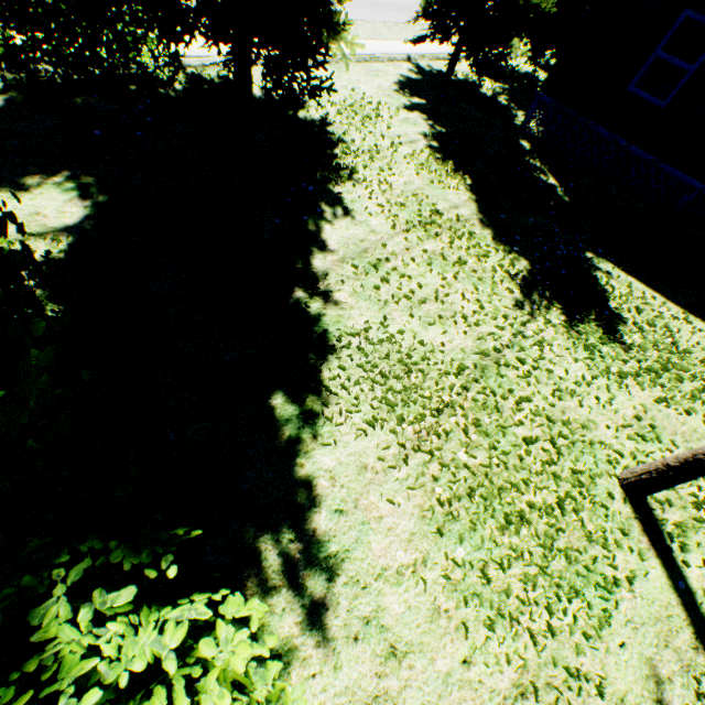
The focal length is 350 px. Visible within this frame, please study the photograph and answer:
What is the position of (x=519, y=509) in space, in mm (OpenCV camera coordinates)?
(1802, 1695, 3807)

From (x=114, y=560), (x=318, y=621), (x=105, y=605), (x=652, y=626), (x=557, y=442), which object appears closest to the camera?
(x=105, y=605)

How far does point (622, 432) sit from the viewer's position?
4.91 m

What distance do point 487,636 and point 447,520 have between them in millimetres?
950

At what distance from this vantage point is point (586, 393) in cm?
517

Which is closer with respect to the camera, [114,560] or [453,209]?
[114,560]

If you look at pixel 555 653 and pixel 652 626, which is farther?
pixel 652 626

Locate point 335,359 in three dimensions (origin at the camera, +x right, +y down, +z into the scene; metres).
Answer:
(-0.21, 0.09, 4.44)

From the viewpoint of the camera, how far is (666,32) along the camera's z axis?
830 cm

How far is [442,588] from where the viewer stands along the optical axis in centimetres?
325

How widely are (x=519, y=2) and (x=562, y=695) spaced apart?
1585 cm

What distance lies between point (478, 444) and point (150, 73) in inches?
347

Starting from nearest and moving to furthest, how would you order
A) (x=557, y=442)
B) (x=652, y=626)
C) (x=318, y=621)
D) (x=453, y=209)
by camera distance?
(x=318, y=621) → (x=652, y=626) → (x=557, y=442) → (x=453, y=209)

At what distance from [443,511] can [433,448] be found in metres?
0.65

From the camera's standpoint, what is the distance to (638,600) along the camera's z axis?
3.62 m

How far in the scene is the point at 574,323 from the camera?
601 centimetres

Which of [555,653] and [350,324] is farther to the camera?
[350,324]

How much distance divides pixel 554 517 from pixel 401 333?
9.20 ft

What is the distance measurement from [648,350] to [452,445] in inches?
182

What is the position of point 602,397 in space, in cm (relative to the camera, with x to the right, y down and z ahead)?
(369, 66, 521)

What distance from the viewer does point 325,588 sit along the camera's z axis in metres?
3.04

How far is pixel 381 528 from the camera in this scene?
343cm

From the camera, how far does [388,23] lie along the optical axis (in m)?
14.9
